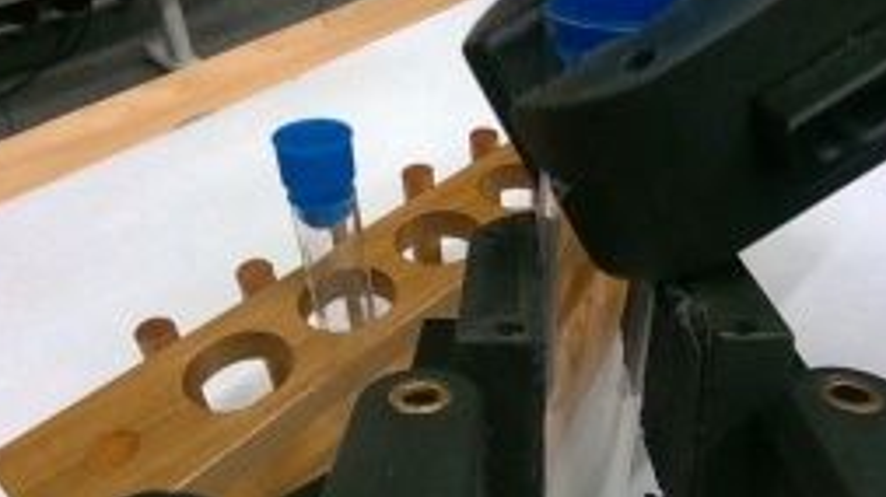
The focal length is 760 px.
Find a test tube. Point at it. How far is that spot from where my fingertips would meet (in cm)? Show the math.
Where the fingertips would meet: at (583, 303), depth ≈ 11.4 cm
Test tube: at (313, 141), depth ≈ 15.7 cm
Forward = object depth - fingertip depth = 15.7 - 11.4 = 4.3 cm
Right of the fingertips ≈ -5.2 cm
Down from the fingertips ≈ -3.1 cm
Distance = sqrt(forward^2 + right^2 + down^2) = sqrt(4.3^2 + (-5.2)^2 + (-3.1)^2) = 7.4 cm
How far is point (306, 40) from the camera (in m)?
0.526
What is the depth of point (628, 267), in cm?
8.0
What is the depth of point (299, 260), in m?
0.318
